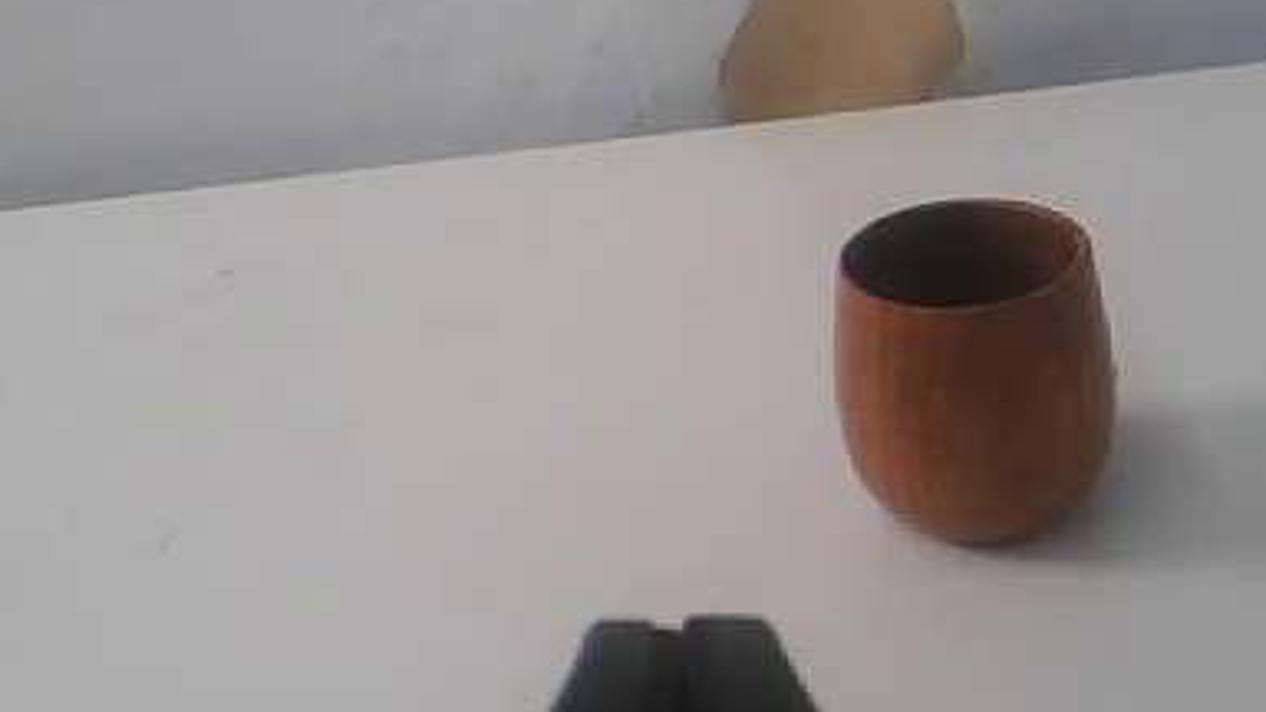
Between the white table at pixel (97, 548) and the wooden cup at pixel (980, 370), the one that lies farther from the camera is the white table.
